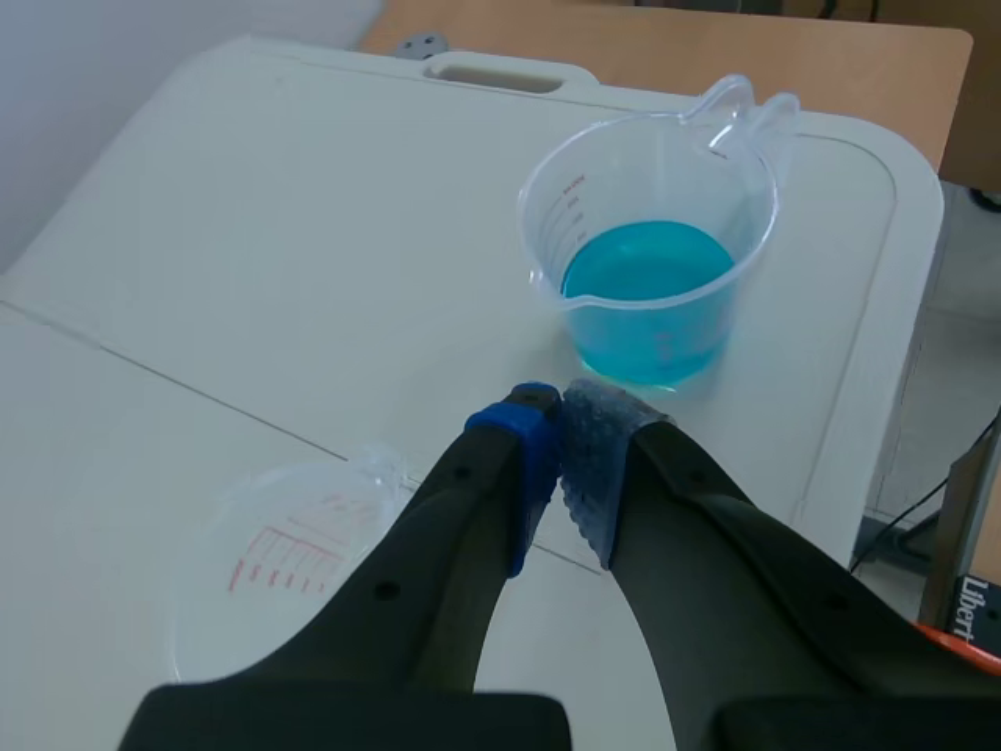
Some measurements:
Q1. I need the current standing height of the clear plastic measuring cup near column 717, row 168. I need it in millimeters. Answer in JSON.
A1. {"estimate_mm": 80}

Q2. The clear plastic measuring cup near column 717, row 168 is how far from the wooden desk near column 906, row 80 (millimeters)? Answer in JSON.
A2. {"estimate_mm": 500}

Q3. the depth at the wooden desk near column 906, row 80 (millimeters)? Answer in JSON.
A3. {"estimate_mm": 590}

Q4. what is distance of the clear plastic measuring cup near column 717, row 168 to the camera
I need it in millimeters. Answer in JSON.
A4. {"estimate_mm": 251}

